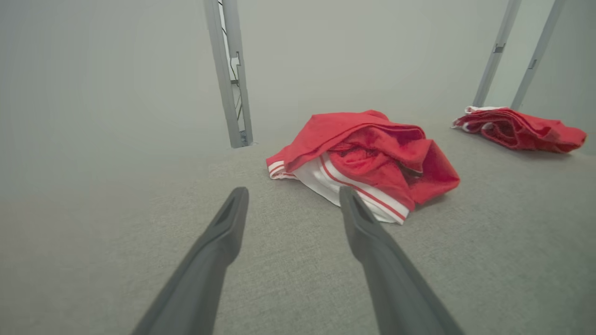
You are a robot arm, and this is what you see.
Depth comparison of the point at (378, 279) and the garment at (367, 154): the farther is the garment at (367, 154).
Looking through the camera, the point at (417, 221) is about 23.7 centimeters away.
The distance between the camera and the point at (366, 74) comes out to 72.7 centimeters.
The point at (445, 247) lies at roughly 21.1 centimeters from the camera.
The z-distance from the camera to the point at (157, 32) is 49.7 centimeters.
